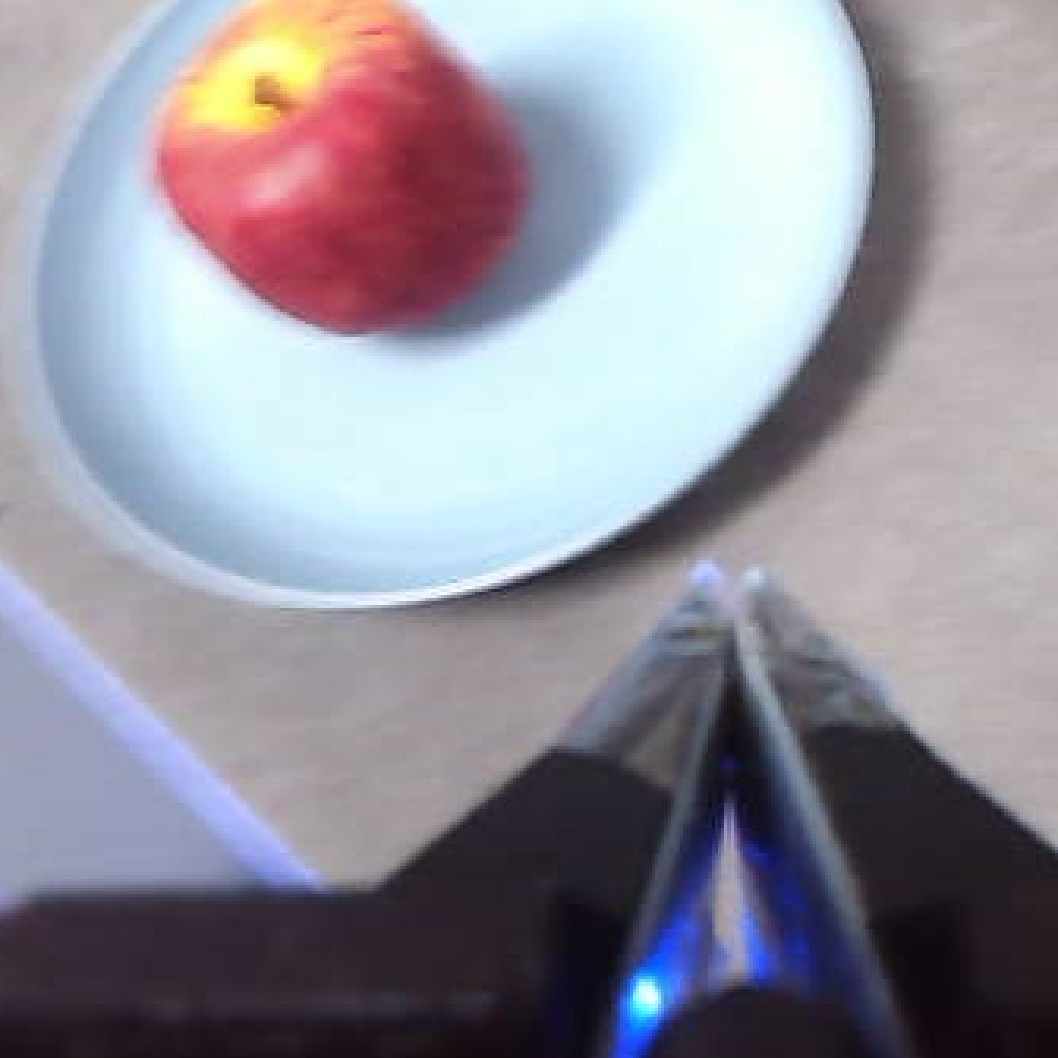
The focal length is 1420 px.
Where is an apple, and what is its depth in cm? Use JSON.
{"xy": [347, 168], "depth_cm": 28.0}
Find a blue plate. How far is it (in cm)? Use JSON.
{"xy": [669, 51], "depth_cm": 35.1}
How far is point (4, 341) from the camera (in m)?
0.35
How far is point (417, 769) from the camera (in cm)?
28.9
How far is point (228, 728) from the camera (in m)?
0.30
